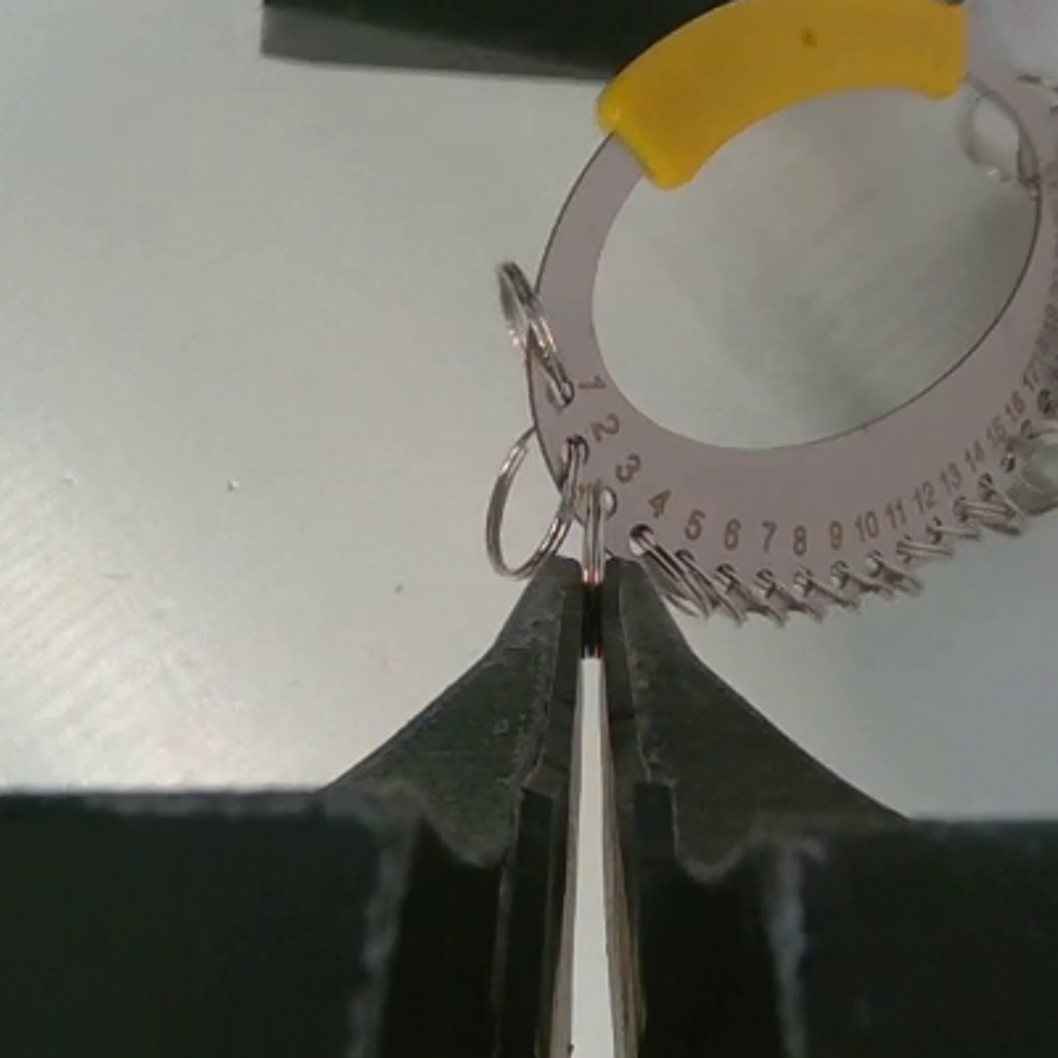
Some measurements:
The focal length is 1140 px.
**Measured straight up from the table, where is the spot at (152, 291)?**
0.0 centimeters

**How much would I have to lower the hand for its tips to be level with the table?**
7.0 centimeters

